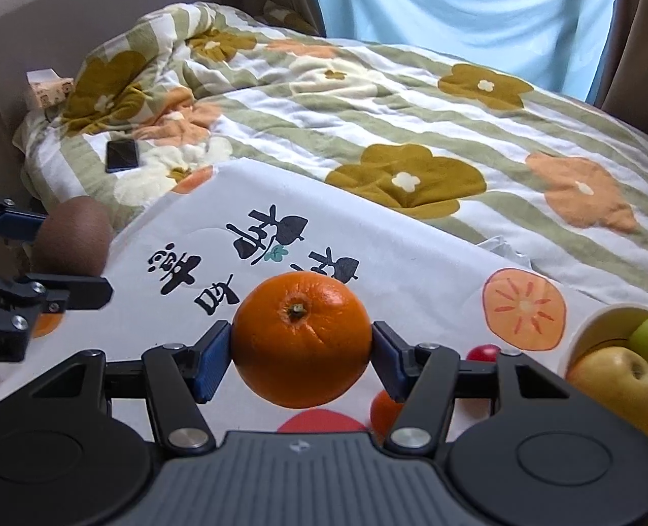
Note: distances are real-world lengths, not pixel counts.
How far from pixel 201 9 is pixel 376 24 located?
76.1cm

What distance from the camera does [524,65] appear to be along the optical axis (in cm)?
118.2

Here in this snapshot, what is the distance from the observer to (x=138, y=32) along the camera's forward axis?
2.559 feet

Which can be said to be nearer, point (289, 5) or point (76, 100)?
point (76, 100)

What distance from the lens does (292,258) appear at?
320mm

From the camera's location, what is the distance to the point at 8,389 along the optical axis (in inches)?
8.60

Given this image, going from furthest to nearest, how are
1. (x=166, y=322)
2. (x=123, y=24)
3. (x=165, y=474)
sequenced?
1. (x=123, y=24)
2. (x=166, y=322)
3. (x=165, y=474)

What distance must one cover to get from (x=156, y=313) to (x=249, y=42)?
1.121m

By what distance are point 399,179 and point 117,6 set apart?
114.3 cm

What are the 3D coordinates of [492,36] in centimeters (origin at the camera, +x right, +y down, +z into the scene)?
(67.4, -85.9, 116.5)

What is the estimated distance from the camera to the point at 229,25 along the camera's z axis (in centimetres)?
118.6

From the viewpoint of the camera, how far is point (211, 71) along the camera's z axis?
3.113 ft

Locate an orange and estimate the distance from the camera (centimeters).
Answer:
(302, 339), 12.3 centimeters

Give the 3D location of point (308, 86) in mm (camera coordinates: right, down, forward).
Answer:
(-37, -468, 931)

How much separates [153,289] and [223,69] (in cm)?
92.0

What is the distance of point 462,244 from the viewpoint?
1.090 ft

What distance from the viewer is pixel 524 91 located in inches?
36.27

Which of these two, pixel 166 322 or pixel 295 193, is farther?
pixel 295 193

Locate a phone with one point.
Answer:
(123,155)
